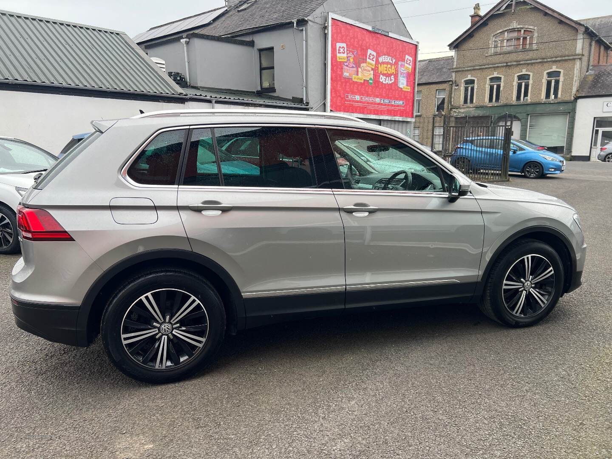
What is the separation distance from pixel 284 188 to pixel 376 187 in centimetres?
78

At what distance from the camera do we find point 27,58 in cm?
1207

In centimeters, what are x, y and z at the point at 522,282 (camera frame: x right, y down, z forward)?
(187, 46, 385)

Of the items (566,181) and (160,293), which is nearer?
(160,293)

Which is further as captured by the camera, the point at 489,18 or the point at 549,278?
the point at 489,18

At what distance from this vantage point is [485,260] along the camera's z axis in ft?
12.2

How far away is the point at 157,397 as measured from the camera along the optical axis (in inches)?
115

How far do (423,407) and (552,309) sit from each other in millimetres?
1975

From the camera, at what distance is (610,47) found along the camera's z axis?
114 feet

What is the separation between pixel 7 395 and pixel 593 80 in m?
38.7

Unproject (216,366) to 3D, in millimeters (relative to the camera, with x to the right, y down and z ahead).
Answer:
(-670, 1019, 3318)

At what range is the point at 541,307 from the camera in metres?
3.95

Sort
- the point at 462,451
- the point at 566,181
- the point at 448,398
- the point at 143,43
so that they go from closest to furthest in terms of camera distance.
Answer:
the point at 462,451, the point at 448,398, the point at 566,181, the point at 143,43

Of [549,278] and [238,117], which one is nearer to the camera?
[238,117]

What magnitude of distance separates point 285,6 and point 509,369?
805 inches

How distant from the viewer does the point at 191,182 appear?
3035mm

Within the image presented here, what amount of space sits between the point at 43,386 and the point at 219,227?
1644 millimetres

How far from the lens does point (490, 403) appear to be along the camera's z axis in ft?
9.19

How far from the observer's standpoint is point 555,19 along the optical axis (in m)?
31.9

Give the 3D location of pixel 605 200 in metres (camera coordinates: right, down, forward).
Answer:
(7.90, -0.77, 11.73)

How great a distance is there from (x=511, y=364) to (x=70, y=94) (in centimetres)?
1281

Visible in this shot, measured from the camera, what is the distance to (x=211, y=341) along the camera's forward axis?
3109 mm

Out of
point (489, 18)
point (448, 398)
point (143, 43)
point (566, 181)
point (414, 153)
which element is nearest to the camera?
point (448, 398)
